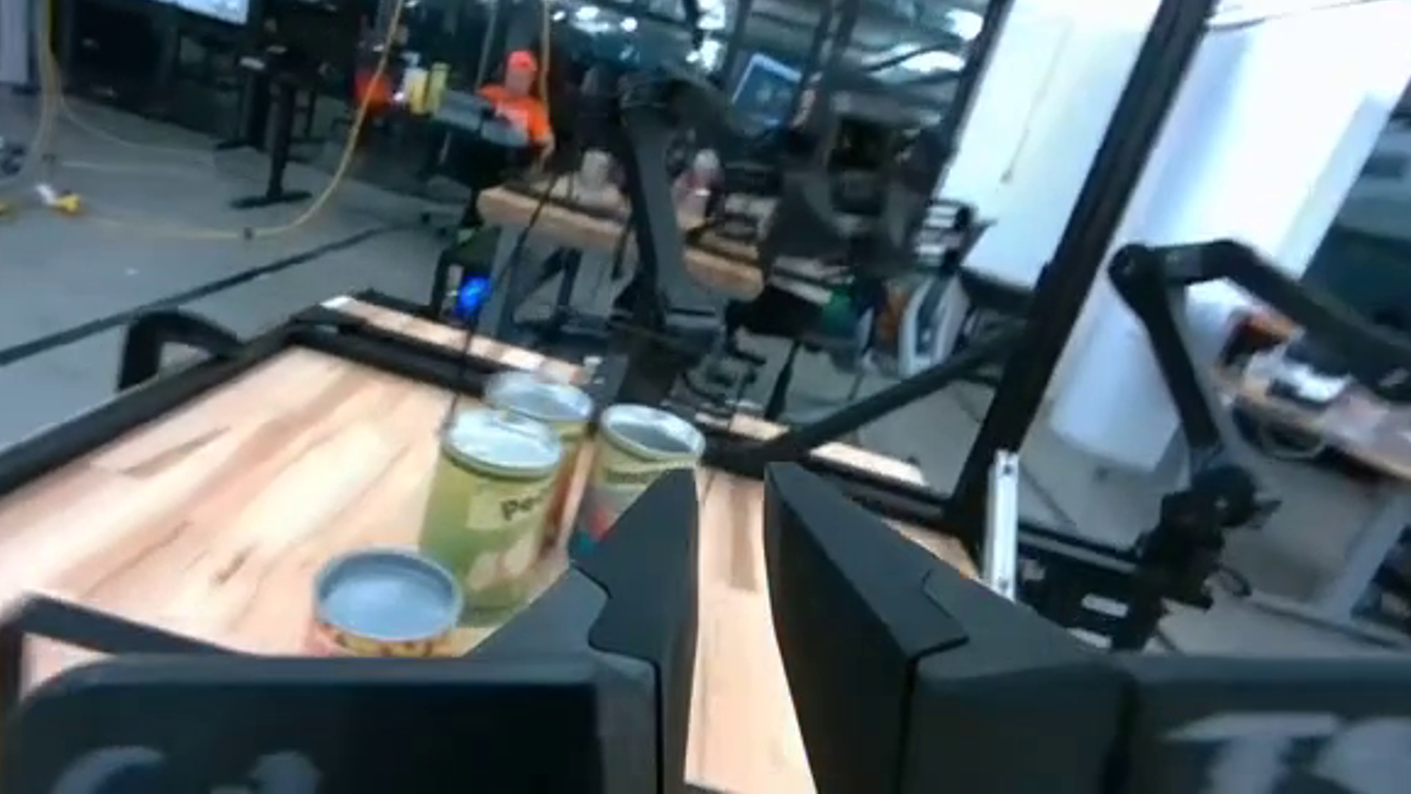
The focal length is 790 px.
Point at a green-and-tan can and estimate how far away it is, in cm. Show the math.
Pixel: (491, 484)
Edges: (464, 606), (509, 413)
Span in the image = √((509 - 464)² + (606 - 413)²) = 198 px
Real span ≈ 10.6 cm
Distance from the camera = focal length · real span / span in the image = 790 · 10.6 / 198 = 42.3 cm
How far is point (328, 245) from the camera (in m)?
4.049
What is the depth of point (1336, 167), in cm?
360.3
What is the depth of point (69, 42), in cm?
445.3
